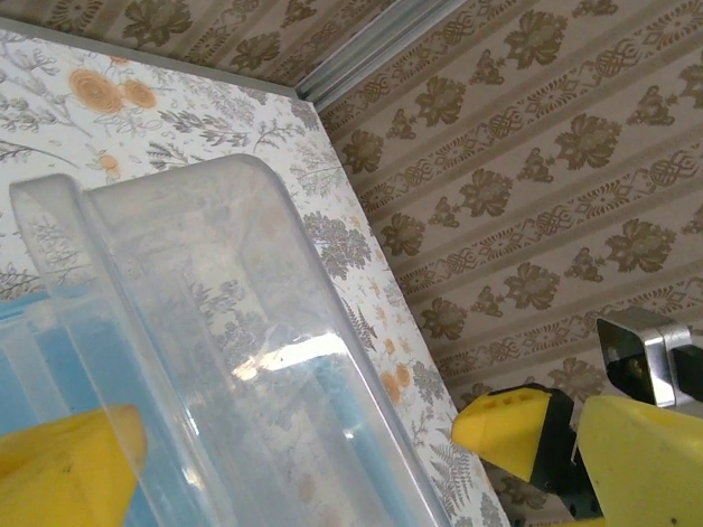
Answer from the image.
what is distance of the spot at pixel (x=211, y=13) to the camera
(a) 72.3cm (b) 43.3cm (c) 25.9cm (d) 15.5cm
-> (b)
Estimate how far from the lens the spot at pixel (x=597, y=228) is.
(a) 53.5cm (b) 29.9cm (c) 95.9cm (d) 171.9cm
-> (a)
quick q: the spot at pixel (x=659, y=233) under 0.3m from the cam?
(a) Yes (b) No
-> (b)
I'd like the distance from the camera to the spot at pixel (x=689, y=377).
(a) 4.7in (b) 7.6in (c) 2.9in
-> (b)
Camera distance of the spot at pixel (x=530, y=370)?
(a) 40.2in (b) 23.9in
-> (b)
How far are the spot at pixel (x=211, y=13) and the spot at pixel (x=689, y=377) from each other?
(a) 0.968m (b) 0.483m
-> (b)
